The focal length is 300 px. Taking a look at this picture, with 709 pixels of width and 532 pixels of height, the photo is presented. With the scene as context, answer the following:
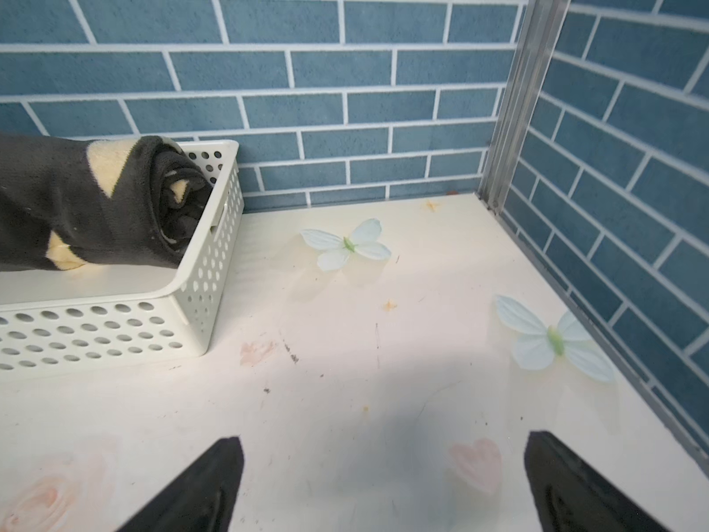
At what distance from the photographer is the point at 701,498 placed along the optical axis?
184 mm

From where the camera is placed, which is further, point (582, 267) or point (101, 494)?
point (582, 267)

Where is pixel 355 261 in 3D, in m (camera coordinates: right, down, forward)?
(0.003, -0.004, 0.354)

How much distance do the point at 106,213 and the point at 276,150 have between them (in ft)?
0.660

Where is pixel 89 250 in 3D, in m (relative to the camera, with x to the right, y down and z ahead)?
(-0.268, -0.014, 0.321)

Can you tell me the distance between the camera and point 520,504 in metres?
0.185

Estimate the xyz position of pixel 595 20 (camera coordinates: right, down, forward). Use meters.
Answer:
(0.257, -0.243, 0.306)

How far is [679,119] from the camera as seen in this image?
0.239 meters

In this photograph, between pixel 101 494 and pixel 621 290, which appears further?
pixel 621 290

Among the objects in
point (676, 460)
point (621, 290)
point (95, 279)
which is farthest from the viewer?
point (95, 279)

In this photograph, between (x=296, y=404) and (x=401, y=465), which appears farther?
(x=296, y=404)

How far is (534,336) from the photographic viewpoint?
277mm

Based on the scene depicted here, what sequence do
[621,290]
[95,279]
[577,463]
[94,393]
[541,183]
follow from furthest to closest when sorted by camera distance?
[541,183]
[95,279]
[621,290]
[94,393]
[577,463]

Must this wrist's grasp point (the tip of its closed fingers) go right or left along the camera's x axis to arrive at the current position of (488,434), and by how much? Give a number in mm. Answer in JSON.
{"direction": "right", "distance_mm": 94}

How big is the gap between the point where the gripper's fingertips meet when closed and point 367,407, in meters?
0.148

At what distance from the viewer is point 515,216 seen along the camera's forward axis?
18.38 inches

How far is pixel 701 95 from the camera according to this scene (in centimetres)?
22.4

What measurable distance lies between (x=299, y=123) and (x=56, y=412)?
354 mm

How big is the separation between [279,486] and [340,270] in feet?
0.656

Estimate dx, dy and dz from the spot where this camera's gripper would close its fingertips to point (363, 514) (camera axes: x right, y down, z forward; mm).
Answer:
(-1, 94, 92)

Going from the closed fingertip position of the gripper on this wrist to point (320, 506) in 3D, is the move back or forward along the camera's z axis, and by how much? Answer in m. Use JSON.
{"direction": "forward", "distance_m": 0.096}

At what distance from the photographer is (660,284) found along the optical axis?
266 millimetres

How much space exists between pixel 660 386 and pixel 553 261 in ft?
0.572

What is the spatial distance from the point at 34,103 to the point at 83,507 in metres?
0.383

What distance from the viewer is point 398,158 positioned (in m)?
0.448

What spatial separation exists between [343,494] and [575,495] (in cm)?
16.8

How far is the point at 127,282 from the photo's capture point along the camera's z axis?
332 millimetres
